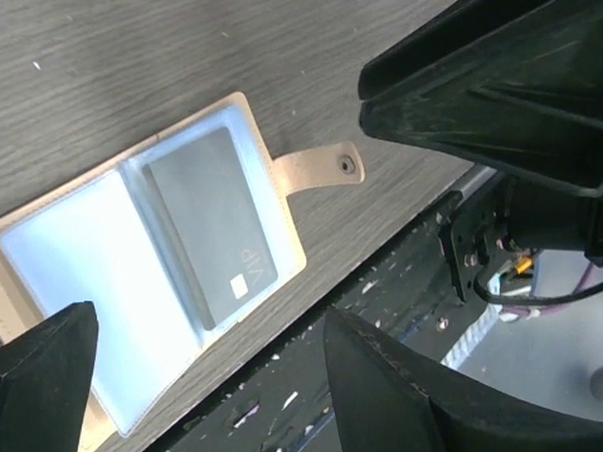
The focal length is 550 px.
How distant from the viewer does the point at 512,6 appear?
0.658 ft

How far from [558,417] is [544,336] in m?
0.54

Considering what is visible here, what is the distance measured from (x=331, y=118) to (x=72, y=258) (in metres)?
0.18

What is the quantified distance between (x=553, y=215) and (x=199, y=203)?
0.31 metres

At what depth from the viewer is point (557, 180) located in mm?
195

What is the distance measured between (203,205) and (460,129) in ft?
0.38

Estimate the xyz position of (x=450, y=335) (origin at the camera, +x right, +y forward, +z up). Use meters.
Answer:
(0.112, 0.435, -0.085)

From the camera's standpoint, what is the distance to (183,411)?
25.6 centimetres

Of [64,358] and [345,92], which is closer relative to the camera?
[64,358]

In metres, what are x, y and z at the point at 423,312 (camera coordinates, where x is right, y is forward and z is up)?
(0.087, 0.411, -0.064)

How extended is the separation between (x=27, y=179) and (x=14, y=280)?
39mm

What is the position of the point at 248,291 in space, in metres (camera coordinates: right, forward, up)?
(-0.028, 0.276, -0.033)

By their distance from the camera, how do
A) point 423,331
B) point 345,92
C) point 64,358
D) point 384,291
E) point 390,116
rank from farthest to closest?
point 423,331 > point 384,291 > point 345,92 > point 390,116 > point 64,358

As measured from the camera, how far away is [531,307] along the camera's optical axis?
53.0cm

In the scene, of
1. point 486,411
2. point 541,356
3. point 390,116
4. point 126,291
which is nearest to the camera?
point 486,411

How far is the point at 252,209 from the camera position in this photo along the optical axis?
0.906 feet

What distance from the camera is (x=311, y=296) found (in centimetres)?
32.3

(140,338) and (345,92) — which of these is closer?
(140,338)

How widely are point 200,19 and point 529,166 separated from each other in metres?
0.16

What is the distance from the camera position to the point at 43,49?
202 millimetres

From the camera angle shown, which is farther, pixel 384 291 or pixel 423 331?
pixel 423 331

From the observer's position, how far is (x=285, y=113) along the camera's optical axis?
302 mm

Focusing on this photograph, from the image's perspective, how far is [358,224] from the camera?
0.35m
